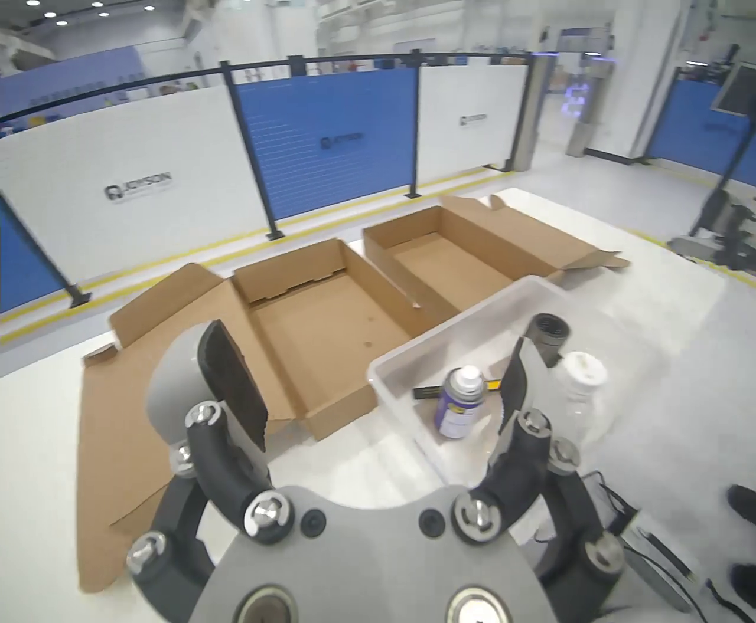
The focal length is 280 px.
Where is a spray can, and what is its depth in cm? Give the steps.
Position in the image: (460, 400)
Opposite edges: (439, 397), (481, 406)
Span in the image = √((481 - 439)² + (406 - 397)²) = 43 px
Real span ≈ 4.2 cm
Distance = focal length · real span / span in the image = 280 · 4.2 / 43 = 27.3 cm
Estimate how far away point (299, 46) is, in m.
2.33
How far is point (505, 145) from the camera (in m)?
3.15
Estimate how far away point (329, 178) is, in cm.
243.6
